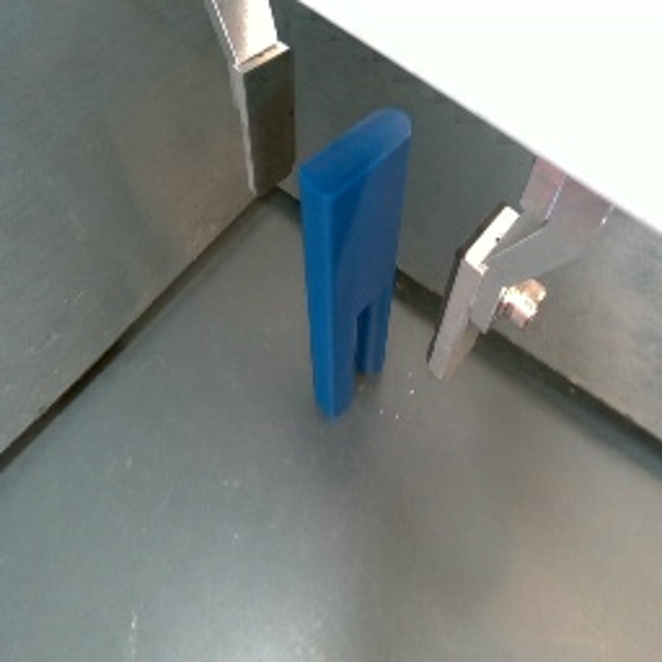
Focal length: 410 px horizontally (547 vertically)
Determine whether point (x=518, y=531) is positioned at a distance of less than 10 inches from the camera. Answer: yep
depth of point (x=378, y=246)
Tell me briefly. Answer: Close to 5.7 inches.
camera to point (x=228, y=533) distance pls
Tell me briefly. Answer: Roughly 6.7 inches.
